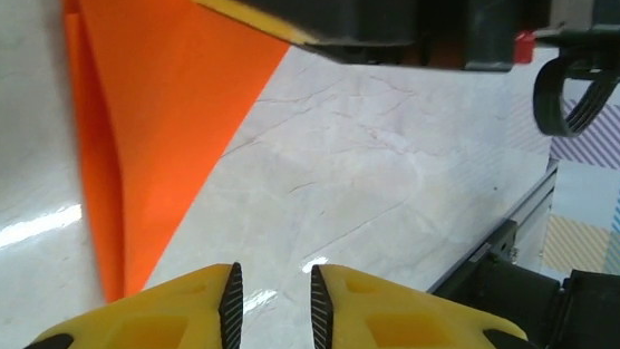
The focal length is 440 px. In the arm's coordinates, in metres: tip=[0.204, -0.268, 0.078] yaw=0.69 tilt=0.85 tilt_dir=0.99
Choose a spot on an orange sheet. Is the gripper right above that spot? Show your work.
Orange sheet: at (168, 74)
Spot straight below the gripper: (128, 207)
Offset right in the picture ≈ 0.017 m
Offset up in the picture ≈ 0.039 m
Picture right, in the arm's axes = (cos(yaw), sin(yaw)) = (cos(0.69), sin(0.69)) = (0.771, 0.637)
Picture up, in the arm's axes = (-sin(yaw), cos(yaw)) = (-0.637, 0.771)
Move = offset right * picture right + offset up * picture up = 0.017 * (0.771, 0.637) + 0.039 * (-0.637, 0.771) = (-0.012, 0.041) m
Target = tip + move = (0.204, -0.268) + (-0.012, 0.041) = (0.192, -0.227) m
Distance to move = sqrt((-0.012)^2 + 0.041^2) = 0.043 m
Lined up (within 0.02 m)? 0.043 >= 0.02, so no
